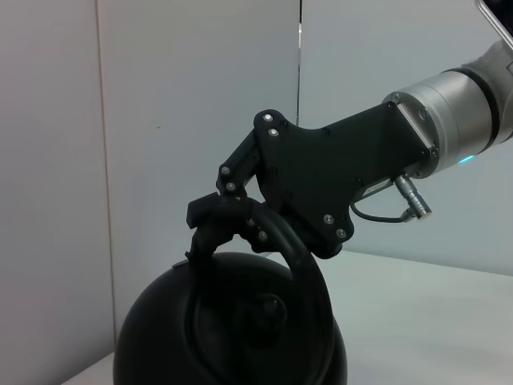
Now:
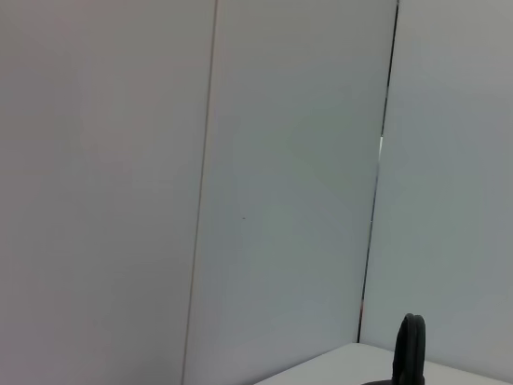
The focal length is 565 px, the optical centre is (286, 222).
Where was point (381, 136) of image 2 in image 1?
[299, 21]
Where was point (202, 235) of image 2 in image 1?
[112, 152]
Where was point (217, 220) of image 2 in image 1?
[127, 133]
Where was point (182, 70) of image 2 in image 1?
out of view
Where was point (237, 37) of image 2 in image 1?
out of view
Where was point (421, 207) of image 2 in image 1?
[347, 97]
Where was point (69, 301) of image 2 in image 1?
out of view
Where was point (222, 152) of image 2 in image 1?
[121, 52]
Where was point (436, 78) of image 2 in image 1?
out of view
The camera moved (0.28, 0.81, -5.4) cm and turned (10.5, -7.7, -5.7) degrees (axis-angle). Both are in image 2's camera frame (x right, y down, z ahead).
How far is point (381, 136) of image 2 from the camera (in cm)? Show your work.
Same point in image 1: (299, 21)
Lens distortion: small
With the camera's turn undone = (299, 21) rotated by (-10.5, 7.7, 5.7) degrees = (388, 136)
Disparity in x = 388 - 381 = 7 px, too small to triangulate
Estimated depth ≈ 96.2 cm
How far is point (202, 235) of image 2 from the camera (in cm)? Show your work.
Same point in image 1: (112, 152)
Lens distortion: small
With the camera's turn undone = (112, 152) rotated by (-10.5, 7.7, 5.7) degrees = (196, 244)
Disparity in y = 244 - 235 = 9 px, too small to triangulate
Estimated depth ≈ 62.1 cm
